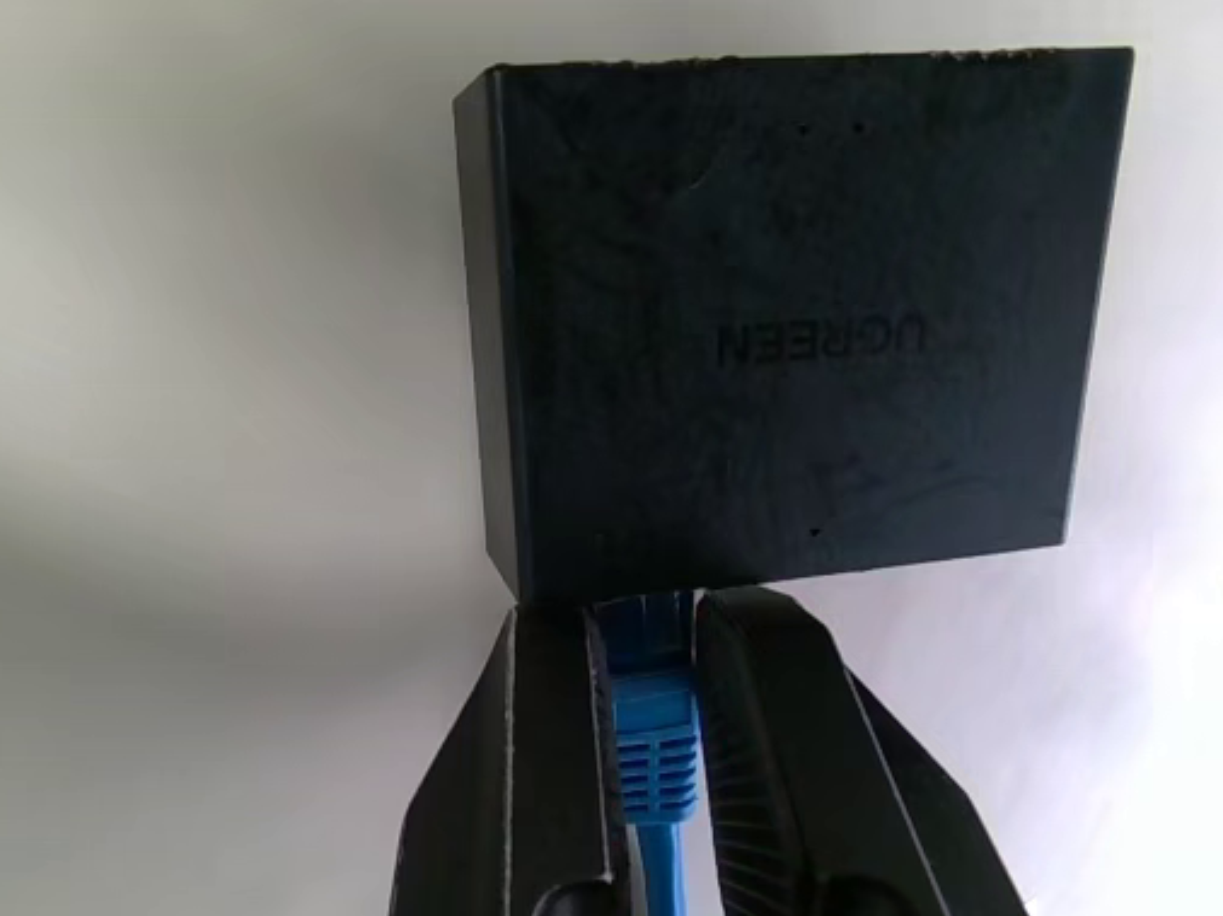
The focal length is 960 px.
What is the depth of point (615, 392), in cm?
7.5
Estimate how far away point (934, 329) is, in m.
0.078
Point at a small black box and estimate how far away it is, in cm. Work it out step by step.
Pixel: (784, 296)
Edge pixels: (793, 58), (809, 572)
Apparent size = √((809 − 793)² + (572 − 58)²) = 514 px
Physical size ≈ 4.1 cm
Distance from the camera = focal length × physical size / apparent size = 960 × 4.1 / 514 = 7.7 cm
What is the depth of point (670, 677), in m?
0.088
